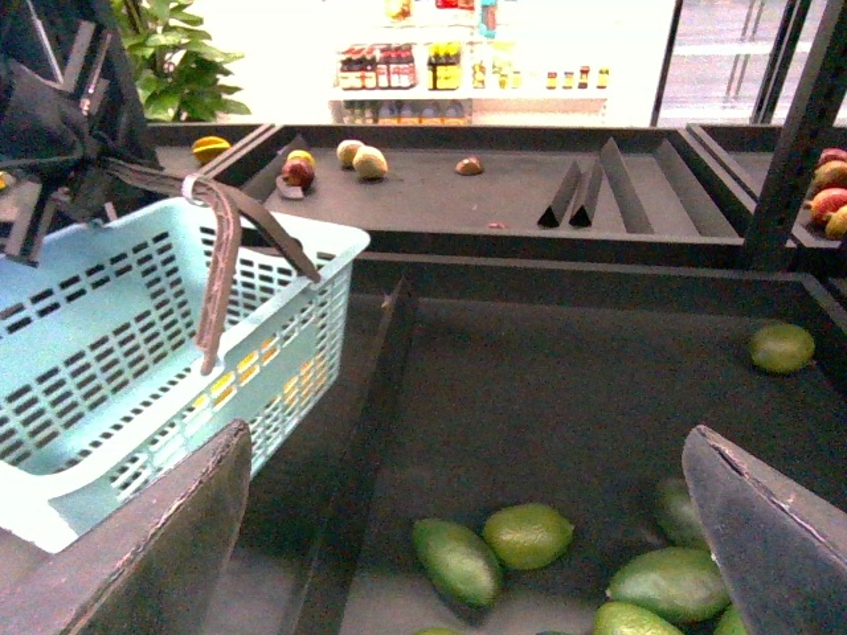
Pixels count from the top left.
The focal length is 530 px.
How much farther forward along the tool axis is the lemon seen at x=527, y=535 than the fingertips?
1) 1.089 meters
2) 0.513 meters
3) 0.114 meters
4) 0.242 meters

4

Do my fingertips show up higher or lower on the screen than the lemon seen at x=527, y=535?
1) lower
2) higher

2

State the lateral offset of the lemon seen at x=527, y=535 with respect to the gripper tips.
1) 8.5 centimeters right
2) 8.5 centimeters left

1

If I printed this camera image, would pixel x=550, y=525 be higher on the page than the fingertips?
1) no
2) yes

1

